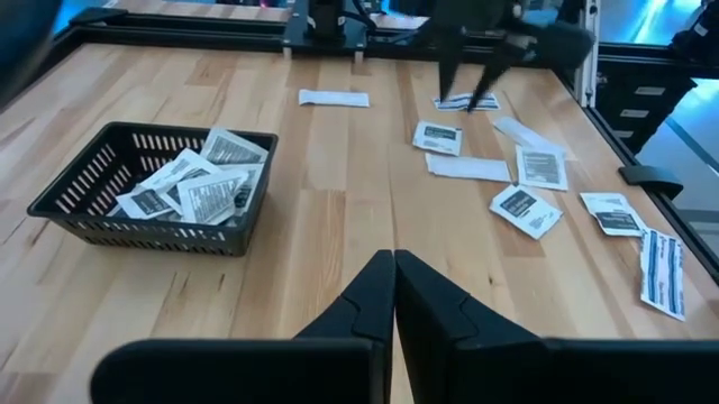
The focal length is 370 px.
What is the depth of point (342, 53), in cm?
55.0
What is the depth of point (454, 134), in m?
0.432
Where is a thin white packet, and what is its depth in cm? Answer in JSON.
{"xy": [438, 138], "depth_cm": 42.5}
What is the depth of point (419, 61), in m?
0.565
